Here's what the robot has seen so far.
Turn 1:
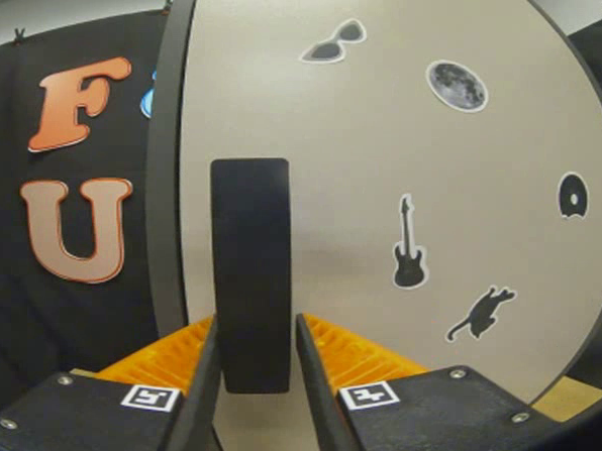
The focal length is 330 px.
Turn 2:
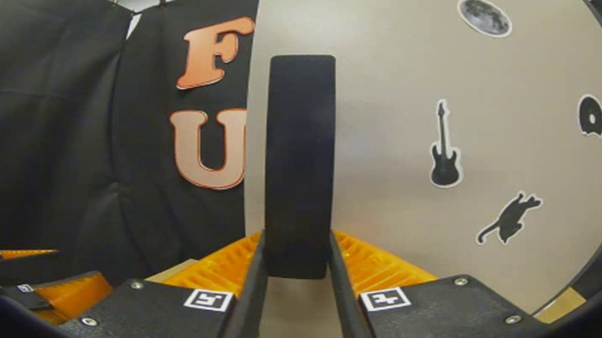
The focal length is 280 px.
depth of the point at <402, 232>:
0.155 m
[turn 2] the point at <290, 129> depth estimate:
0.121 m
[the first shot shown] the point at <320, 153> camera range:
0.162 m
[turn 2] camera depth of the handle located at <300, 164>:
0.122 m
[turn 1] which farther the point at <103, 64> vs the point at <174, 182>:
The point at <103, 64>
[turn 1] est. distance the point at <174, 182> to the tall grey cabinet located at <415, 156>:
0.132 m
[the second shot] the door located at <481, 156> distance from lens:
0.144 m
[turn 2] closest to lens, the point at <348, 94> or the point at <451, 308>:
The point at <451, 308>
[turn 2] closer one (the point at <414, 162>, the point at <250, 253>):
The point at <250, 253>
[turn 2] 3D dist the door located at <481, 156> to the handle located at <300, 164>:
0.117 m
